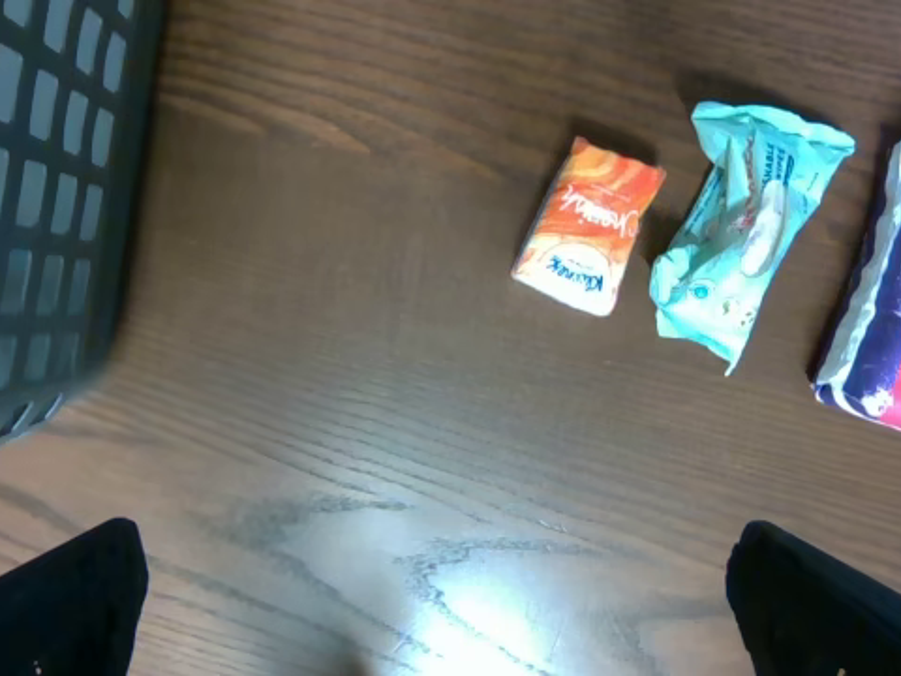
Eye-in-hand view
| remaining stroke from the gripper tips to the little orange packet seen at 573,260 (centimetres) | 20.3 |
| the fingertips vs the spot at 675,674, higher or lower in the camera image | higher |
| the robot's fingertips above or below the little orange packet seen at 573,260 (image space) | below |
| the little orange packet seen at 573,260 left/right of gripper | right |
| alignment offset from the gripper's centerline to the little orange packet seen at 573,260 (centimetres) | 6.5 to the right / 2.0 down |
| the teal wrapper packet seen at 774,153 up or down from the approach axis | up |
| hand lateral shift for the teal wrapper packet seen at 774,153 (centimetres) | 15.2 to the right |
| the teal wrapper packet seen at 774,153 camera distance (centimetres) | 27.1 |
